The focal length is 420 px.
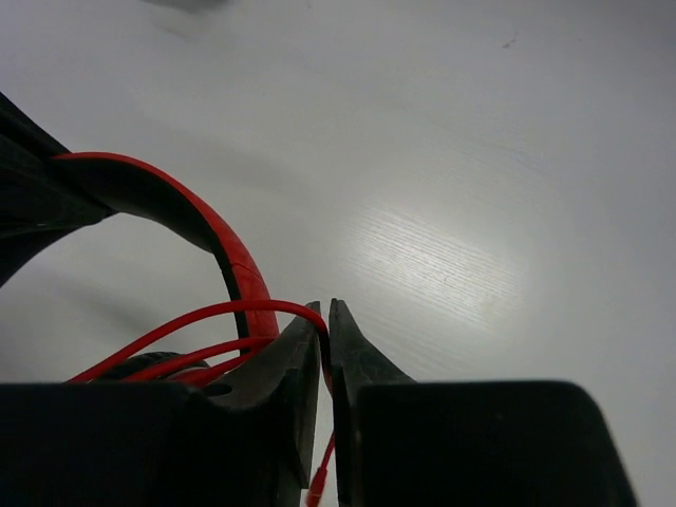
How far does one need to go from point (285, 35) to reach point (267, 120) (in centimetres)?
9.9

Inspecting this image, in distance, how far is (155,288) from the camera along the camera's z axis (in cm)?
36.3

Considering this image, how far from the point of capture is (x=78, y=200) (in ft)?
0.594

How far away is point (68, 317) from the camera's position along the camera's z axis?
352 mm

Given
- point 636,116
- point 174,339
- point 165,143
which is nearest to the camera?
point 174,339

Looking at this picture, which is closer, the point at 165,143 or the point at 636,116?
the point at 165,143

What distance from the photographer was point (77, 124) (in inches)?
15.40

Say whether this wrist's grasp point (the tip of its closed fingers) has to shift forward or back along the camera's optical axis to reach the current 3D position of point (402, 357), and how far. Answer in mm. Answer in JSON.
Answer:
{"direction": "back", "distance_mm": 57}

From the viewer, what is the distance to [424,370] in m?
0.085

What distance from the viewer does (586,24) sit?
0.454 metres

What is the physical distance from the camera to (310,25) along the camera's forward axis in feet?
1.411

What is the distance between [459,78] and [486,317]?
24.4 cm

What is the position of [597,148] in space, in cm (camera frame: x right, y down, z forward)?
(26.1, -11.0, 42.0)

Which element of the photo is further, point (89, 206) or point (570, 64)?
point (570, 64)

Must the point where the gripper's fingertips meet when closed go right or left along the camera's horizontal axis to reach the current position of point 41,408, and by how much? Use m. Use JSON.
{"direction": "left", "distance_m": 0.018}

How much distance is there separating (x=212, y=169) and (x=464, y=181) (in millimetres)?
239

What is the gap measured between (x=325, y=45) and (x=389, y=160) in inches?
5.50

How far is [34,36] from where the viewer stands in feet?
1.337

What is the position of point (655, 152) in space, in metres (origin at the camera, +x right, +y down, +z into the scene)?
(0.323, -0.107, 0.423)

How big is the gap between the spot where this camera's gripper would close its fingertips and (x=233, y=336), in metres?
0.231

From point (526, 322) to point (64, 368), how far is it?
40.0cm

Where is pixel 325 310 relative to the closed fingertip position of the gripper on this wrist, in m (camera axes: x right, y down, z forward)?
(-0.007, 0.027, 0.216)

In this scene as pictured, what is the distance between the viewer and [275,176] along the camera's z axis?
0.392 m

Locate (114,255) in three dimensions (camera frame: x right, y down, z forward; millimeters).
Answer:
(-199, -1, 367)

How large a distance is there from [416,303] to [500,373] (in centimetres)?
9.4

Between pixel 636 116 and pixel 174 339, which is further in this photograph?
pixel 636 116

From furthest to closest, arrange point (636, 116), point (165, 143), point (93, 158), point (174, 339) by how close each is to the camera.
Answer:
1. point (636, 116)
2. point (165, 143)
3. point (174, 339)
4. point (93, 158)
